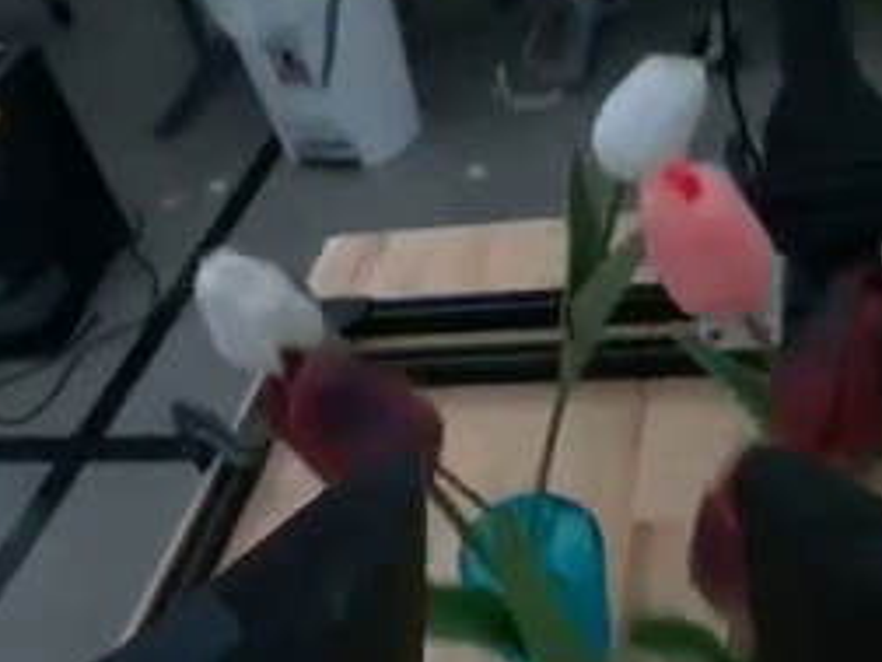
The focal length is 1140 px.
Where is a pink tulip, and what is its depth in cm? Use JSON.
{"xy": [712, 257], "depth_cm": 30.2}
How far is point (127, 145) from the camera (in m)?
3.172
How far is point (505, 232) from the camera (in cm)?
88.2
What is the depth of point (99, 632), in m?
1.799
